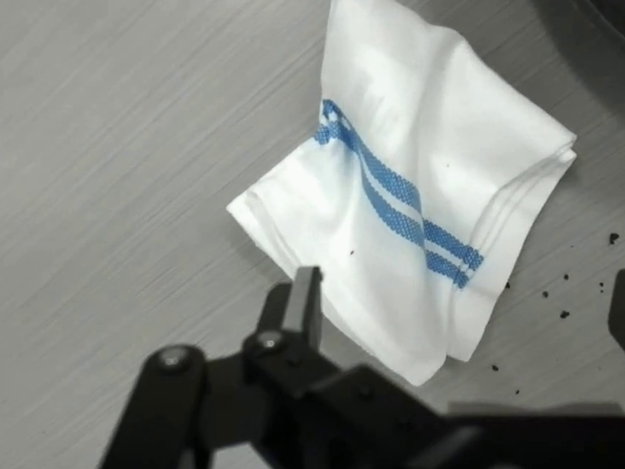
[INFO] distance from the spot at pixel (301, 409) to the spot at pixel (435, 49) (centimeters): 20
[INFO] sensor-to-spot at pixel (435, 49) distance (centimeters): 25
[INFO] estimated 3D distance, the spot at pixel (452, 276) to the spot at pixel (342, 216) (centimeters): 7
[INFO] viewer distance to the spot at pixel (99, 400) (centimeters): 36
